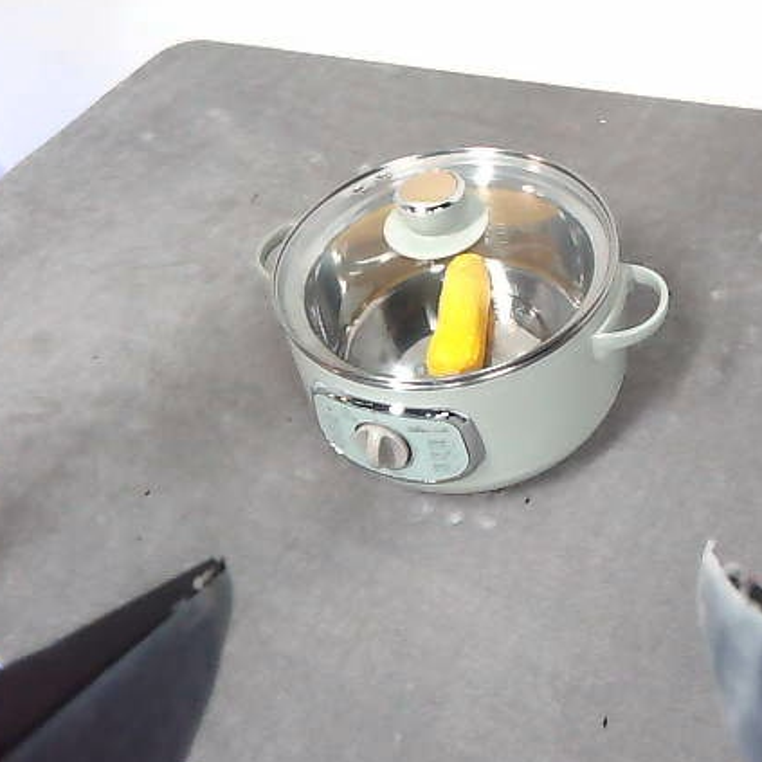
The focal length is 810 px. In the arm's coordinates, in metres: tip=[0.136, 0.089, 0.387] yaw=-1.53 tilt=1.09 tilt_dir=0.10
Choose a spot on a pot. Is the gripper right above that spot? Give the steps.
Pot: at (512, 426)
Where the gripper would land: below the picture
Gap right in the picture ≈ -0.008 m
Gap up in the picture ≈ 0.271 m
Picture right, in the arm's axes = (cos(yaw), sin(yaw)) = (cos(-1.53), sin(-1.53)) = (0.041, -0.999)
Picture up, in the arm's axes = (-sin(yaw), cos(yaw)) = (0.999, 0.041)
Move = gap right * picture right + gap up * picture up = -0.008 * (0.041, -0.999) + 0.271 * (0.999, 0.041) = (0.270, 0.019) m
Goal = tip + move = (0.136, 0.089) + (0.270, 0.019) = (0.406, 0.108) m
Distance to move = sqrt(0.270^2 + 0.019^2) = 0.271 m
Lined up (within 0.02 m)? 0.271 >= 0.02, so no
